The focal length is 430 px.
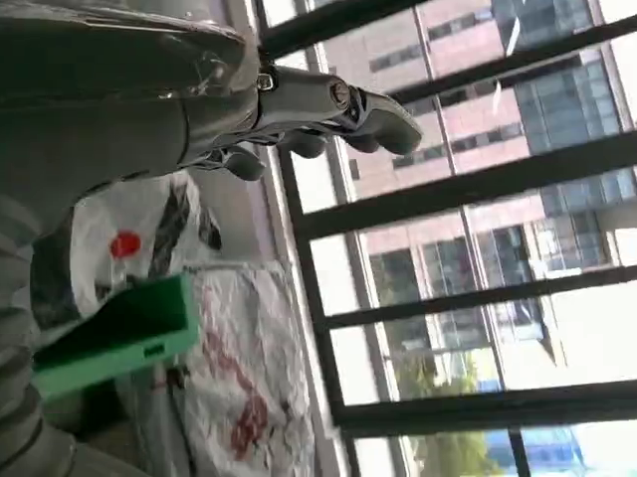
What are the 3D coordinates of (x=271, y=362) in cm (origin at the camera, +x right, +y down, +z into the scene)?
(-5.6, 14.6, 50.0)

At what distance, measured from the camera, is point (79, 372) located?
0.853ft

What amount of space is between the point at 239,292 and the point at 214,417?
0.139 m

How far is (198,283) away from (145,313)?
0.069 meters

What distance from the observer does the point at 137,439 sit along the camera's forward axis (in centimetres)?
36.9

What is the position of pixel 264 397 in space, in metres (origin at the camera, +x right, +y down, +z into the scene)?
(-0.060, 0.176, 0.469)

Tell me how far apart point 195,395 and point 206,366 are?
0.102 ft

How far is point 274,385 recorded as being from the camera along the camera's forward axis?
489 mm

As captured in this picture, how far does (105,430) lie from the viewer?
1.158 feet

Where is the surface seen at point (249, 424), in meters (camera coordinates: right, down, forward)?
(-0.072, 0.193, 0.438)

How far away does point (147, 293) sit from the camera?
37.9 centimetres

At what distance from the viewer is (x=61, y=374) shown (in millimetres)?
251

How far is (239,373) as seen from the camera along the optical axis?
0.448 metres

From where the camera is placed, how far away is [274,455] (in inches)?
18.13

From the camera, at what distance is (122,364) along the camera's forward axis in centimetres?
28.8
